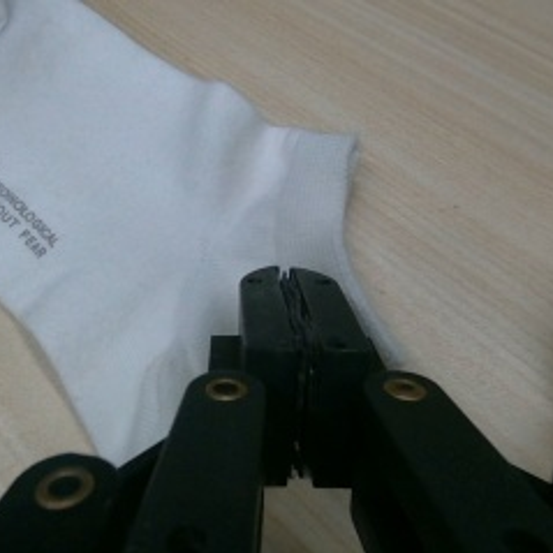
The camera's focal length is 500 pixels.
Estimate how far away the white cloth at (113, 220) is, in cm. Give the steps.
Real span ~ 8.3 cm
Edge pixels: (8, 307), (250, 109)
Span in the image = sqrt((250 - 8)**2 + (307 - 109)**2) = 313 px
Depth = focal length * real span / span in the image = 500 * 8.3 / 313 = 13.3 cm
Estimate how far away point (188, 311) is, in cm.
10.8
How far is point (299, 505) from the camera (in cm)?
9.8
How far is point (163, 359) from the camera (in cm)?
10.5
